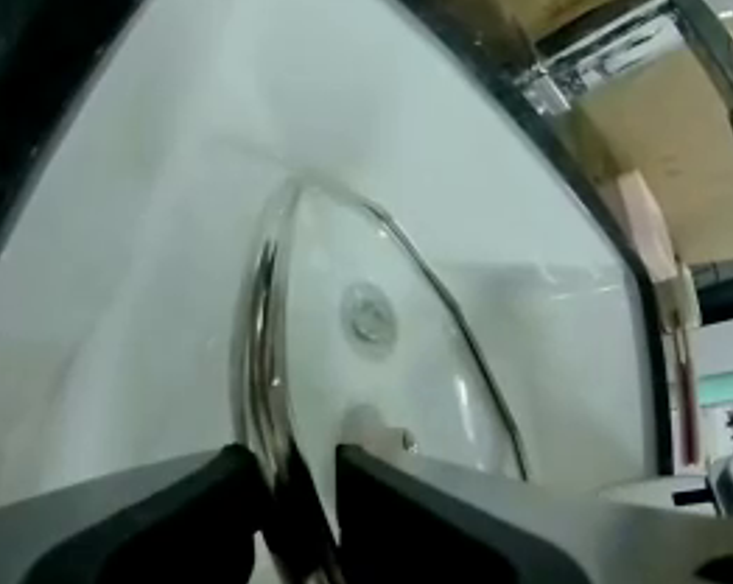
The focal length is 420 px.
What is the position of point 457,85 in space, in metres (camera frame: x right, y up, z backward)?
(0.054, 0.113, -0.220)

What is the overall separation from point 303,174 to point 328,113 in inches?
1.99

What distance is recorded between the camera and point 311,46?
0.640 ft

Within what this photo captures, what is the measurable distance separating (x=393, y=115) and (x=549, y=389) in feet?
0.927

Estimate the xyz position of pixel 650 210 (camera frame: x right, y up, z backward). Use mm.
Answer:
(273, 71, -374)

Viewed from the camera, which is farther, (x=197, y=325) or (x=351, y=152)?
(x=351, y=152)

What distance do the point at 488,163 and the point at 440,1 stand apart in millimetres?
117

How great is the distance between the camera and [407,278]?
1.159ft

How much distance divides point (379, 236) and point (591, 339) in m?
0.223

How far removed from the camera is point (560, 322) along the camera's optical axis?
0.391 m

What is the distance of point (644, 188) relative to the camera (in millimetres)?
380

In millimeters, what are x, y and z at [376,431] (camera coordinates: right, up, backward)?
(8, -96, -288)

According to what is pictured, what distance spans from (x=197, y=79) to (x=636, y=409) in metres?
0.414

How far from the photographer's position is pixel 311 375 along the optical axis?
0.257 meters

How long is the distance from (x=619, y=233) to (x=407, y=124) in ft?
0.685

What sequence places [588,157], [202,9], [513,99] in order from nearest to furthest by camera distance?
1. [202,9]
2. [513,99]
3. [588,157]

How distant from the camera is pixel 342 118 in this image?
0.237 meters

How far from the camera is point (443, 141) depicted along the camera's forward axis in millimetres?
255

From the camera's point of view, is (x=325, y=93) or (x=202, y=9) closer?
(x=202, y=9)

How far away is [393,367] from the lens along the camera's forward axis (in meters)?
0.322

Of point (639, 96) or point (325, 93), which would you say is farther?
point (639, 96)

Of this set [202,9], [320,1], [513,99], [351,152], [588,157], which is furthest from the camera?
[588,157]

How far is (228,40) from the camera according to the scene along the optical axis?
0.180m
